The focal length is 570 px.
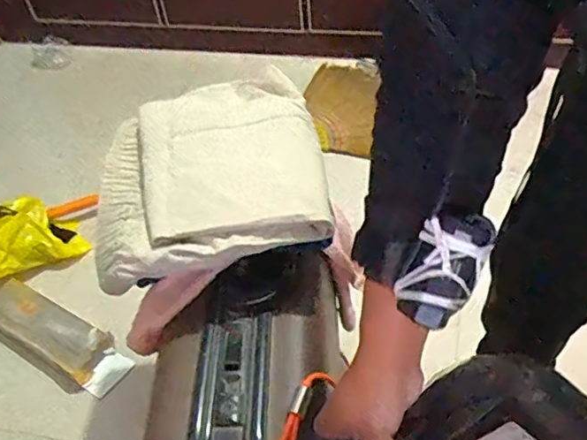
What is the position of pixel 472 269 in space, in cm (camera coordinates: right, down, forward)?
(11.1, 3.1, 35.1)

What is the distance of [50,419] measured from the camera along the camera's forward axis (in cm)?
98.0

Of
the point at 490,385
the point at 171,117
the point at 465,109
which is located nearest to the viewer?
the point at 465,109

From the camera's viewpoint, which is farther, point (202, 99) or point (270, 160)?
point (202, 99)

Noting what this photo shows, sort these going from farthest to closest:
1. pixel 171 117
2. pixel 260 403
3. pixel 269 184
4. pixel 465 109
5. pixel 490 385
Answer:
pixel 171 117, pixel 269 184, pixel 260 403, pixel 490 385, pixel 465 109

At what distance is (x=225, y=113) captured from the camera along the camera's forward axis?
0.69 m

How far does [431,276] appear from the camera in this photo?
343mm

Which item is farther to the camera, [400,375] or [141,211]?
[141,211]

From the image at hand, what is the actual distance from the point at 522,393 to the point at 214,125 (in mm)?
430

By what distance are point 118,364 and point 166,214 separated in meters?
0.58

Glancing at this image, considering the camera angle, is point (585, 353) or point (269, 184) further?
point (585, 353)

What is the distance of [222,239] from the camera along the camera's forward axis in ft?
1.82

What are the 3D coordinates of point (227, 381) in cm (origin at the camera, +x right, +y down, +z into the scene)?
(-6.4, 15.7, 54.5)

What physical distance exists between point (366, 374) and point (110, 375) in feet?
2.57

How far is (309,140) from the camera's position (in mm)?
647

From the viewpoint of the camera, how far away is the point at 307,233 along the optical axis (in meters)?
0.56

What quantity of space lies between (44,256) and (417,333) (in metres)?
1.04

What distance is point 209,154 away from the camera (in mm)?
631

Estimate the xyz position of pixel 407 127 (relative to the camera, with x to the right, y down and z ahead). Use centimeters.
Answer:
(7.8, -6.2, 39.5)

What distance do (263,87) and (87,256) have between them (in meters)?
0.70

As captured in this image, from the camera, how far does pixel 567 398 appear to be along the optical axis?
1.457 ft

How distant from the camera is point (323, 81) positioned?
1.68 m

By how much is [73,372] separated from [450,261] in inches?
34.57
